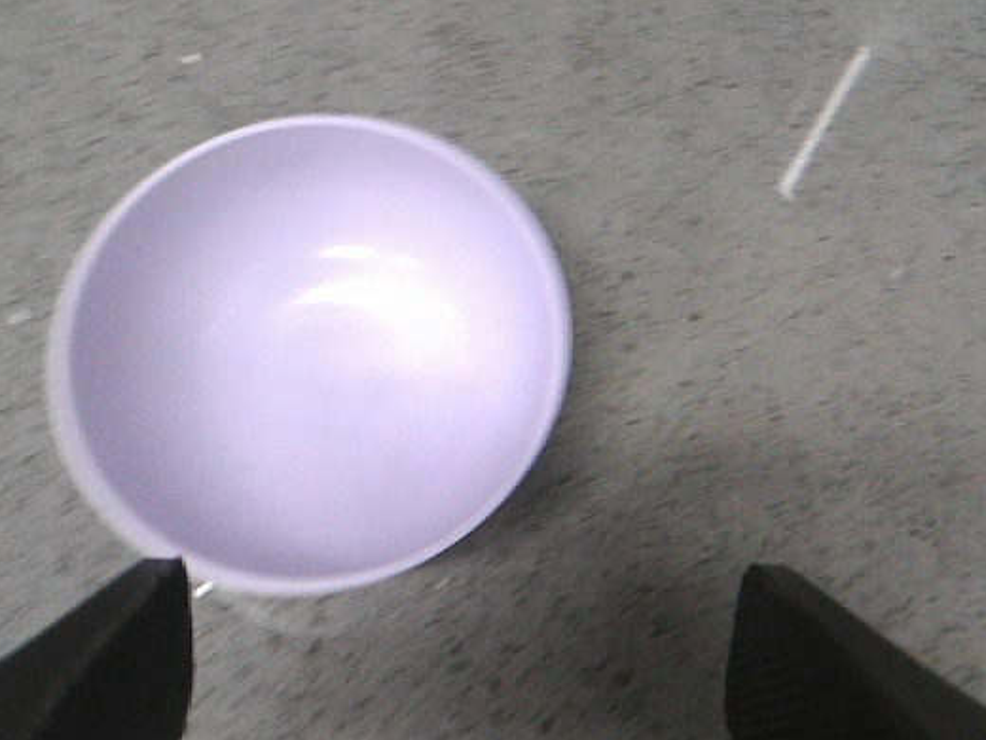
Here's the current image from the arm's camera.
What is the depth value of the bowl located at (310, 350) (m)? Approx. 0.295 m.
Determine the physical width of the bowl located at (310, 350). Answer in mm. Approx. 138 mm.
